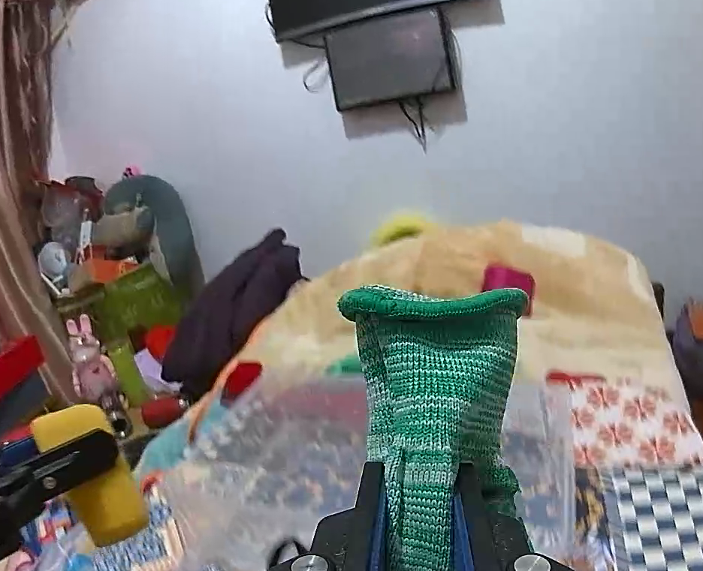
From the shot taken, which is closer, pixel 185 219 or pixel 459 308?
pixel 459 308

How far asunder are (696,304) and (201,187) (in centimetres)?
184.6

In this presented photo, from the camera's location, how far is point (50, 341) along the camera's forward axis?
158.9 cm

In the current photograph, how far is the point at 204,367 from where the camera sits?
0.890m

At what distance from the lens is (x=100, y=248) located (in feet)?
5.587

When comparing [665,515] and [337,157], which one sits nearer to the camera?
[665,515]

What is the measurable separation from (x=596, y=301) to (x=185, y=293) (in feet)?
5.213

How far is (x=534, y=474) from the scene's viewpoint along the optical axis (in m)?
0.317

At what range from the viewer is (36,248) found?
1.767 meters

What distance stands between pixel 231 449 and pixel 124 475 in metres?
0.251

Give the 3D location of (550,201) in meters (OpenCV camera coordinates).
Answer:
(0.626, -0.289, 1.384)

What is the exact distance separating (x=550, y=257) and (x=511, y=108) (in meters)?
0.820

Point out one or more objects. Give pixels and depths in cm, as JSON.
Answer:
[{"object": "patterned patchwork cover", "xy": [688, 530], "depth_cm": 21.9}, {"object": "green knitted glove", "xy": [438, 410], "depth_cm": 10.9}]

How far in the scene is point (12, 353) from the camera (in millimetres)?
1000

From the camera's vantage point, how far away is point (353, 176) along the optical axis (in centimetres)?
157.8

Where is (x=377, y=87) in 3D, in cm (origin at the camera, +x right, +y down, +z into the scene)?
(6.4, -62.7, 136.9)

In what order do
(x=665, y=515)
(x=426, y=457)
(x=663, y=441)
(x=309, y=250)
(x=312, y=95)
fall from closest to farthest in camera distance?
(x=426, y=457)
(x=665, y=515)
(x=663, y=441)
(x=312, y=95)
(x=309, y=250)

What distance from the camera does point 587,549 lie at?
233 millimetres
